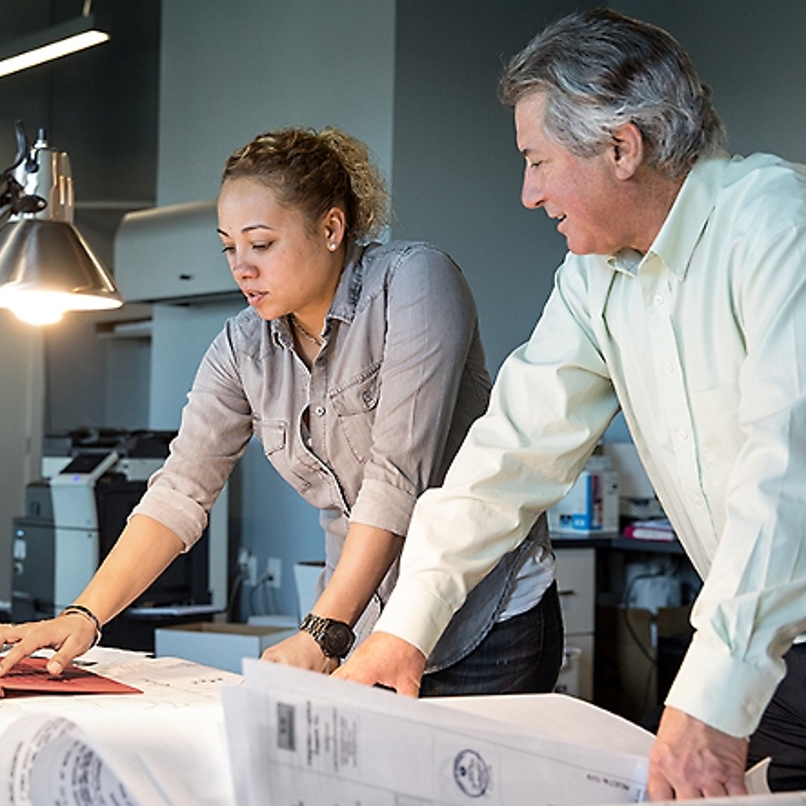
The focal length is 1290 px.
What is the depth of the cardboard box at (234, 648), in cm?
363.7
